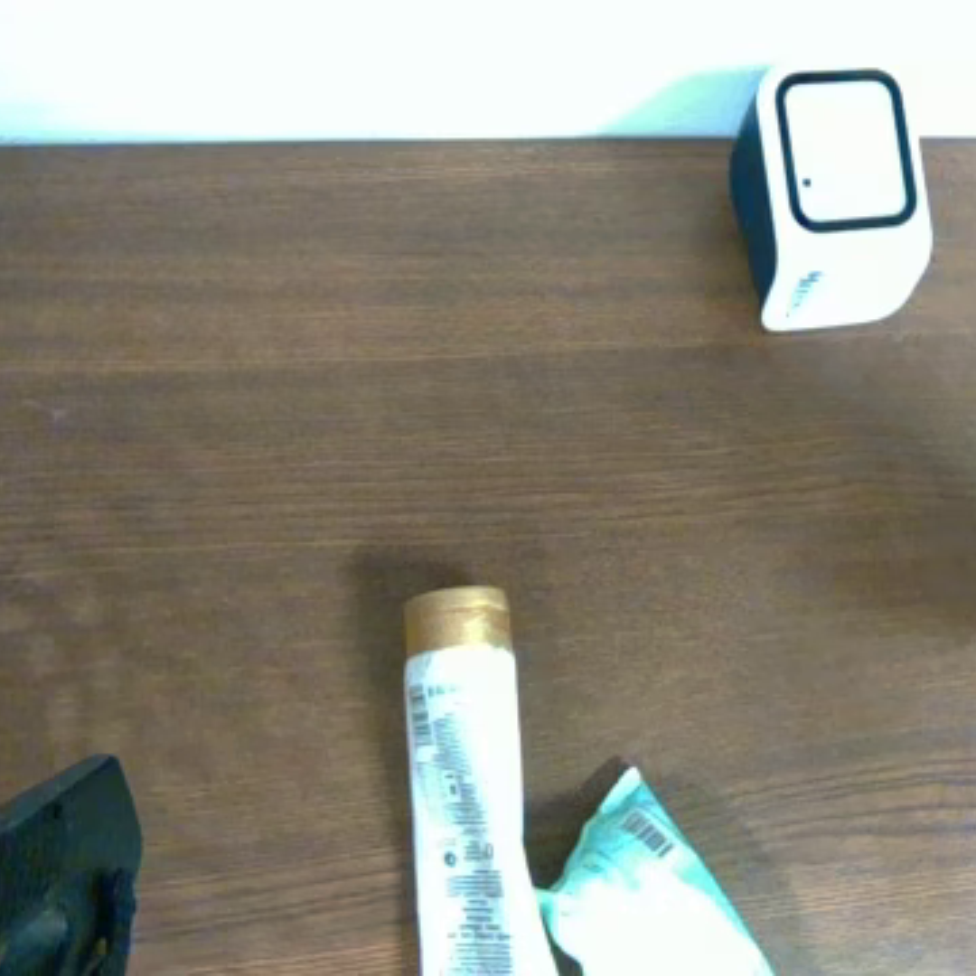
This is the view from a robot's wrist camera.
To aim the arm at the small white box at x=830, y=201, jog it 13.0cm to the right and 0.6cm up.
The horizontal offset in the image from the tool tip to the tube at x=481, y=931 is 3.9cm to the left.
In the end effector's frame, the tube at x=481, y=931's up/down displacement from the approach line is 23.7cm down.
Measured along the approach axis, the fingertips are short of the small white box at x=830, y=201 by 40.7cm.
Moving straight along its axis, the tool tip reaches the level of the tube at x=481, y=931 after 16.4cm.
